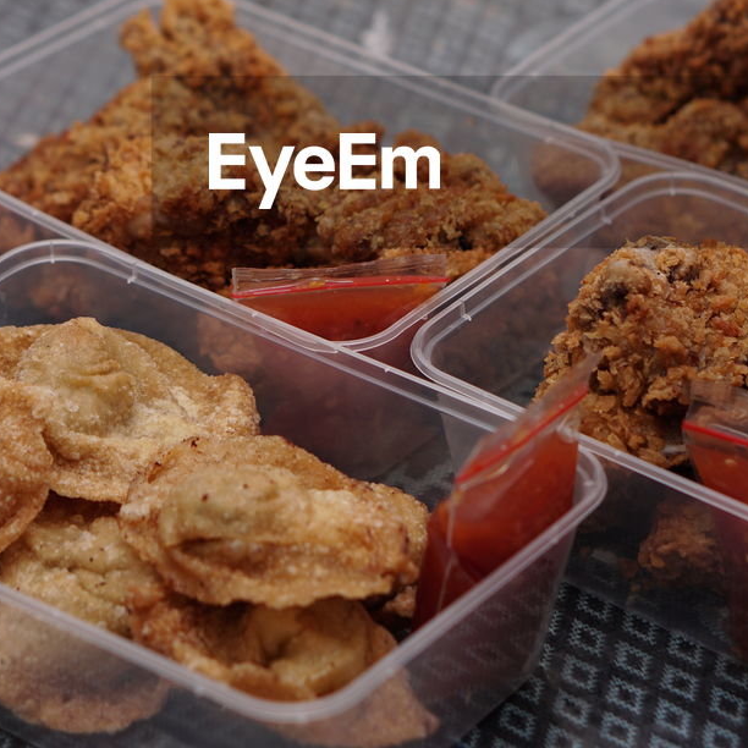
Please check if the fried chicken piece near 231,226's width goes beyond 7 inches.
no

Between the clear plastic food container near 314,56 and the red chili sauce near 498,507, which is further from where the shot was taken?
The clear plastic food container sits farther back.

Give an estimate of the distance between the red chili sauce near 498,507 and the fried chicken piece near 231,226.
Close to 13.5 centimeters.

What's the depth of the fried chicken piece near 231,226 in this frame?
Roughly 66.4 centimeters.

